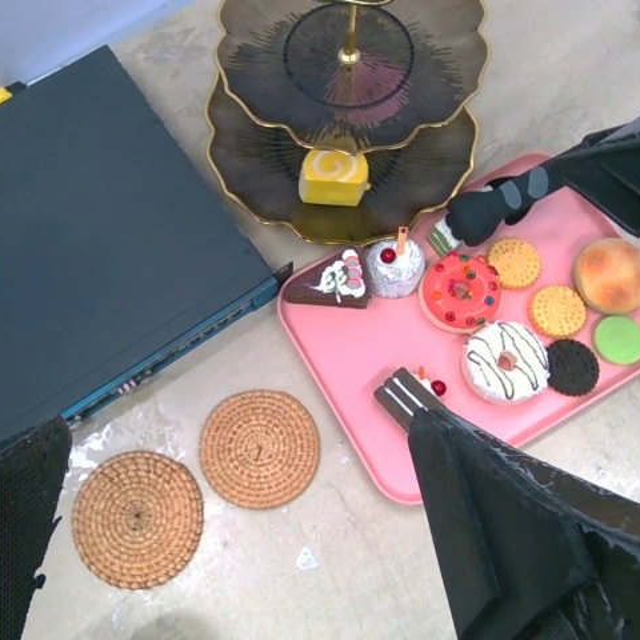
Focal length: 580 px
[request] If the yellow cake at (335, 172) tows the small round cake at (504, 354) behind it, which way is the pair heading in the image, left or right?
[reply] Left.
[request] A caption banner slides in from one edge of the photo. From which edge, bottom or top, must it come to cover the yellow cake at (335, 172) before the donut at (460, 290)?
[reply] Top.
[request] A scan reads the image's pixels row by row starting from the bottom. Which does it reach first, the donut or the yellow cake at (335, 172)?
[reply] The donut.
[request] With only rightward moves allowed in the camera's view, which of the donut or the yellow cake at (335, 172) should be moved to close the gap between them?
[reply] The yellow cake.
